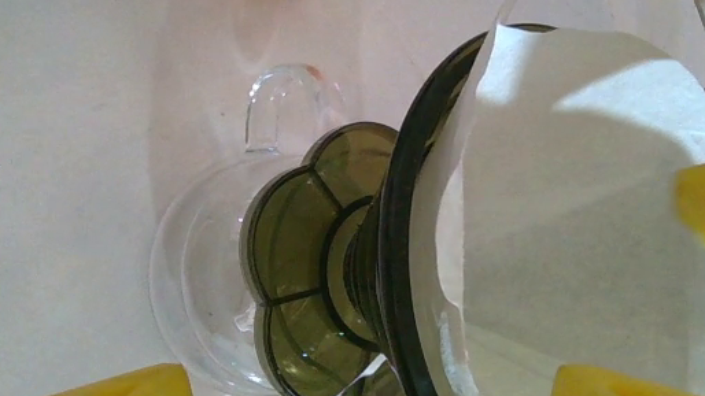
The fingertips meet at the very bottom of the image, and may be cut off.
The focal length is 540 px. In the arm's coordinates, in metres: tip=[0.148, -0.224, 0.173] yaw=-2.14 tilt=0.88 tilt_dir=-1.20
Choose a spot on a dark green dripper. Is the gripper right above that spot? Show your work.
Dark green dripper: pixel (338, 276)
Spot straight below the gripper: (373, 391)
Error right in the picture: about 0.028 m (measured in the arm's xy plane; from this camera angle, the point appears left of the landing spot)
Error up in the picture: about 0.024 m
Picture right, in the arm's axes = (cos(yaw), sin(yaw)) = (cos(-2.14), sin(-2.14)) = (-0.539, -0.842)
Picture up, in the arm's axes = (-sin(yaw), cos(yaw)) = (0.842, -0.539)
Move = error right * picture right + error up * picture up = 0.028 * (-0.539, -0.842) + 0.024 * (0.842, -0.539) = (0.005, -0.037) m
Goal = tip + move = (0.148, -0.224) + (0.005, -0.037) = (0.153, -0.261) m
Distance to move = sqrt(0.005^2 + (-0.037)^2) = 0.037 m
Lined up (within 0.02 m)? 0.037 >= 0.02, so no
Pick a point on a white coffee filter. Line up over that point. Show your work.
White coffee filter: pixel (583, 207)
Spot straight below the gripper: (373, 391)
Error right in the picture: about 0.047 m
Error up in the picture: about 0.035 m
Picture right, in the arm's axes = (cos(yaw), sin(yaw)) = (cos(-2.14), sin(-2.14)) = (-0.539, -0.842)
Picture up, in the arm's axes = (-sin(yaw), cos(yaw)) = (0.842, -0.539)
Move = error right * picture right + error up * picture up = 0.047 * (-0.539, -0.842) + 0.035 * (0.842, -0.539) = (0.004, -0.058) m
Goal = tip + move = (0.148, -0.224) + (0.004, -0.058) = (0.152, -0.282) m
Distance to move = sqrt(0.004^2 + (-0.058)^2) = 0.058 m
Lined up already (within 0.02 m)? 0.058 >= 0.02, so no
